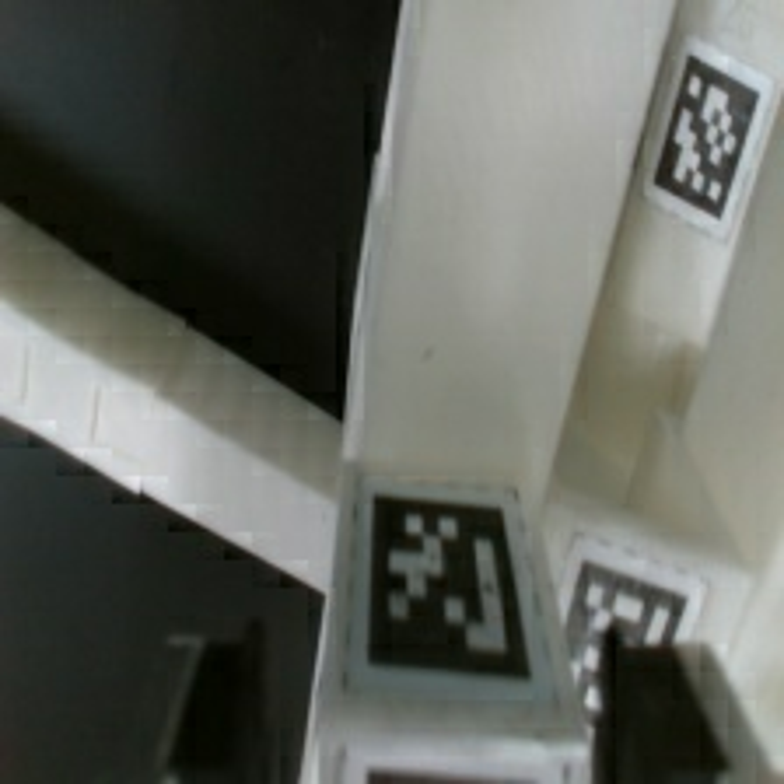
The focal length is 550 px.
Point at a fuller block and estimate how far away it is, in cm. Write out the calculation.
Position in the image: (446, 656)
Edge pixels: (327, 628), (558, 628)
Span in the image = 558 - 327 = 231 px
True span ≈ 3.1 cm
Depth = focal length · true span / span in the image = 550 · 3.1 / 231 = 7.4 cm
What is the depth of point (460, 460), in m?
0.089
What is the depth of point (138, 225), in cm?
18.0
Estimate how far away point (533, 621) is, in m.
0.076
